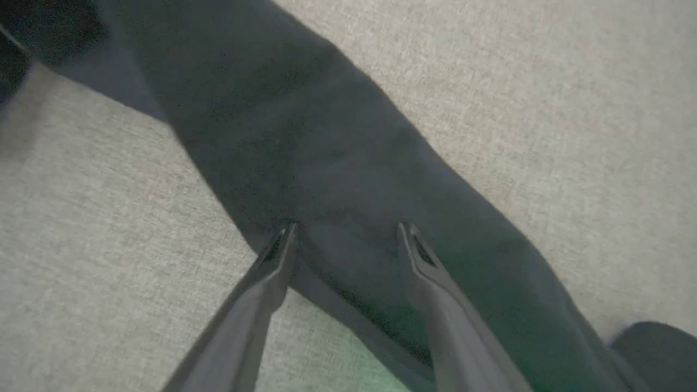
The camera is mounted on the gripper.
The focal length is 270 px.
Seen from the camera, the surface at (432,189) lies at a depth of 10.7 cm.
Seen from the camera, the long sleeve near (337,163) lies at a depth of 10.3 cm.
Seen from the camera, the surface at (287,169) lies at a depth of 10.1 cm.
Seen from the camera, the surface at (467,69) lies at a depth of 12.6 cm.
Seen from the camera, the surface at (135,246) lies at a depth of 9.5 cm.
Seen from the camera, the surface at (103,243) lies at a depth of 9.4 cm.
